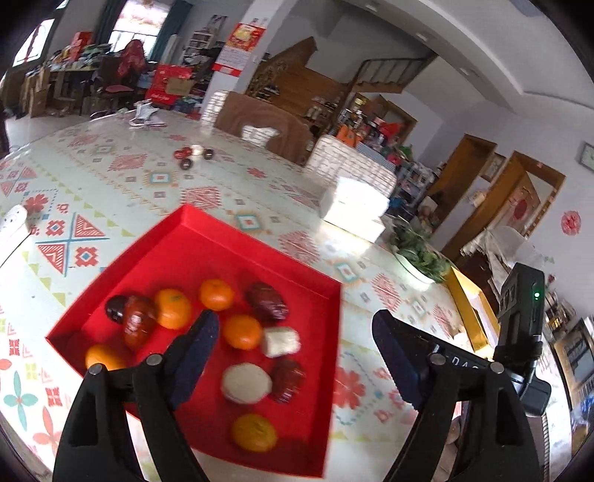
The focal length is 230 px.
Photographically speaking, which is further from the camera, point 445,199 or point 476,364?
point 445,199

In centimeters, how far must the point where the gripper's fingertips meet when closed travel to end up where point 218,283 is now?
11.0

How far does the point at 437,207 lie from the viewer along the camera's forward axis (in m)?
3.305

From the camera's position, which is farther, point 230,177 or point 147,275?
point 230,177

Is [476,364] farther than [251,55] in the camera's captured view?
No

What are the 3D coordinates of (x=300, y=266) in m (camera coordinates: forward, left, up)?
(0.287, -0.005, -0.021)

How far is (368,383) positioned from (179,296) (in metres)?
0.229

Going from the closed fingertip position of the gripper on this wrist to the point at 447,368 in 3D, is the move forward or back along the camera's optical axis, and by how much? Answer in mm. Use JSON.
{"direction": "back", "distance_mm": 70}

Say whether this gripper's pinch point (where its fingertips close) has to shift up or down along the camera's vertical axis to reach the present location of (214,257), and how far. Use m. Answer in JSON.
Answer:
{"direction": "up", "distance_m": 0.025}

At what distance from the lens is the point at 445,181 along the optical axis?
3267 millimetres

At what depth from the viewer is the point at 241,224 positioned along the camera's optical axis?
1.150 ft

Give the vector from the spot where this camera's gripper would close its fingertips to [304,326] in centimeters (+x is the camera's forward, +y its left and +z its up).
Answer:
(12.6, -1.0, -5.4)

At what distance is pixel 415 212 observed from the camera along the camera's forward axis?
3604mm

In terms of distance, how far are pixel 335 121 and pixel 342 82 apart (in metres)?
2.416

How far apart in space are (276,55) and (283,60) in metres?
0.405

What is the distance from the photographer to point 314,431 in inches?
6.15

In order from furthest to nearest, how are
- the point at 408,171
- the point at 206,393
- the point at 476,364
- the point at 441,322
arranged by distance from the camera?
the point at 408,171, the point at 441,322, the point at 206,393, the point at 476,364

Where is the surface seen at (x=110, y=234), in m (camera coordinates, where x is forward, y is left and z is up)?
(0.212, 0.227, 0.018)

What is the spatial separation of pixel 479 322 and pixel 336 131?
2.537 m

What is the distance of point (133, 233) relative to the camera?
233 mm

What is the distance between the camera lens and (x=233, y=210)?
1.208 feet

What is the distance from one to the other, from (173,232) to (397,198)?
4116mm

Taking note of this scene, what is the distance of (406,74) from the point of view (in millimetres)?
3307

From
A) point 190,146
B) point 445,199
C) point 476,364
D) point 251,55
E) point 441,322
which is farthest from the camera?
point 445,199

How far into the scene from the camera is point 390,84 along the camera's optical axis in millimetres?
3541

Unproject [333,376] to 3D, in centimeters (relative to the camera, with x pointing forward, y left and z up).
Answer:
(18.9, -3.5, -11.8)

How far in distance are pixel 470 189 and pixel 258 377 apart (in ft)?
11.731
